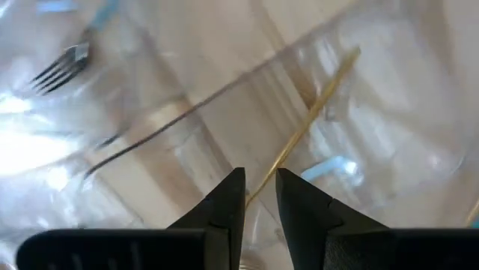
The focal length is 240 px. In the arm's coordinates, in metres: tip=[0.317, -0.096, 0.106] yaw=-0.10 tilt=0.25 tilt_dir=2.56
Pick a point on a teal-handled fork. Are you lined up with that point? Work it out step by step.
Teal-handled fork: at (63, 63)
Spot straight below the gripper: (281, 129)
Offset right in the image ≈ -0.213 m
Offset up in the image ≈ 0.061 m
Image right, in the arm's axes = (cos(yaw), sin(yaw)) = (cos(-0.10), sin(-0.10)) = (0.995, -0.100)
Image up, in the arm's axes = (-sin(yaw), cos(yaw)) = (0.100, 0.995)
Move = offset right · image right + offset up · image up = -0.213 · (0.995, -0.100) + 0.061 · (0.100, 0.995) = (-0.206, 0.082) m
Target = tip + move = (0.317, -0.096) + (-0.206, 0.082) = (0.111, -0.014) m
Length of the move = √((-0.206)² + 0.082²) = 0.222 m
Lined up (within 0.02 m)? 0.222 ≥ 0.02, so no
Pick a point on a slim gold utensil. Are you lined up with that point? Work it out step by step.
Slim gold utensil: at (314, 112)
Spot straight below the gripper: (281, 129)
Offset right in the image ≈ 0.029 m
Offset up in the image ≈ 0.016 m
Image right, in the arm's axes = (cos(yaw), sin(yaw)) = (cos(-0.10), sin(-0.10)) = (0.995, -0.100)
Image up, in the arm's axes = (-sin(yaw), cos(yaw)) = (0.100, 0.995)
Move = offset right · image right + offset up · image up = 0.029 · (0.995, -0.100) + 0.016 · (0.100, 0.995) = (0.030, 0.013) m
Target = tip + move = (0.317, -0.096) + (0.030, 0.013) = (0.347, -0.083) m
Length of the move = √(0.030² + 0.013²) = 0.033 m
Lined up (within 0.02 m)? 0.033 ≥ 0.02, so no
